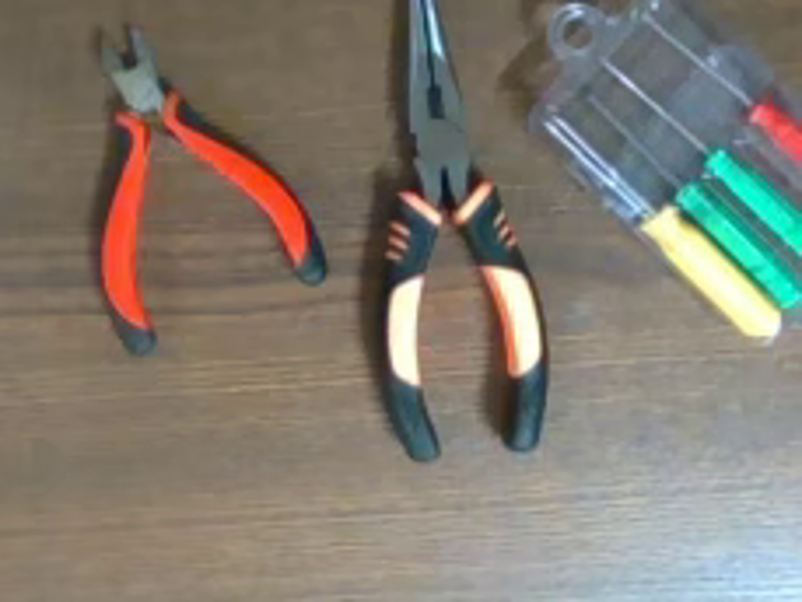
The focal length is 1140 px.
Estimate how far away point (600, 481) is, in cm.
39.6
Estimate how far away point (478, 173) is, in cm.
39.9
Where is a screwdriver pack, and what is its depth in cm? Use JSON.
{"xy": [712, 162], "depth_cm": 39.5}
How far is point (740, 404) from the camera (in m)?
0.398
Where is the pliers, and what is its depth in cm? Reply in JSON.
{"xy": [152, 99], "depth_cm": 39.6}
